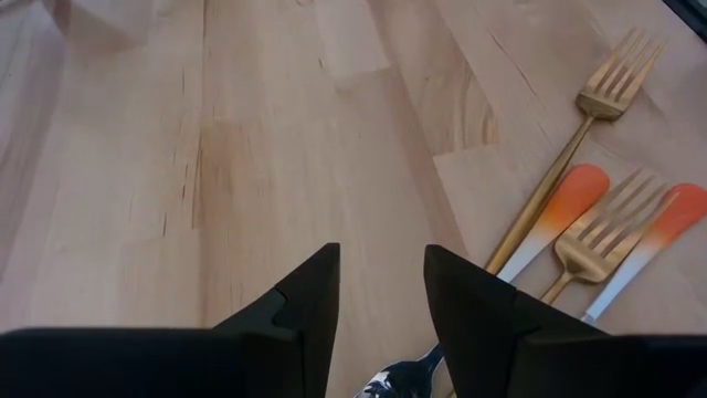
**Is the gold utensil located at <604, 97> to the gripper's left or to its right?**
Right

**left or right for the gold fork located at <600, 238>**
Right

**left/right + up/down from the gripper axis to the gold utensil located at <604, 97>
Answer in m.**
0.139 metres right / 0.042 metres up

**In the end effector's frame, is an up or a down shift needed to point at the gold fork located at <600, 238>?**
Down

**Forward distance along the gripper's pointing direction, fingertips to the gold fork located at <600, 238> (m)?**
Around 0.064 metres

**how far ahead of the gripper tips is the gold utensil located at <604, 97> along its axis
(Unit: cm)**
Around 12.6 centimetres

